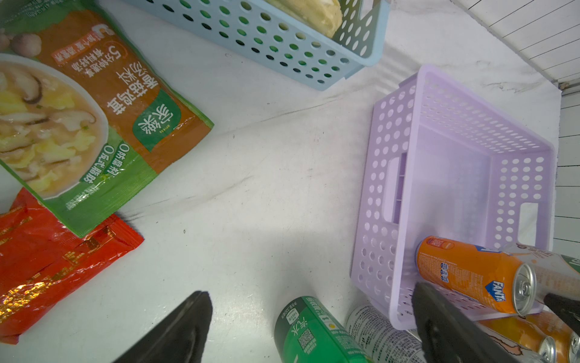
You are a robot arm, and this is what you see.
true distance the soup packet @ (x=97, y=125) to the small orange metal can @ (x=482, y=273):
15.4 inches.
the small orange metal can @ (x=482, y=273) grasp width:
2.3 inches.
more distant of the soup packet @ (x=97, y=125) / the small orange metal can @ (x=482, y=273):
The small orange metal can.
depth to the green can @ (x=311, y=338):
7.1 inches.
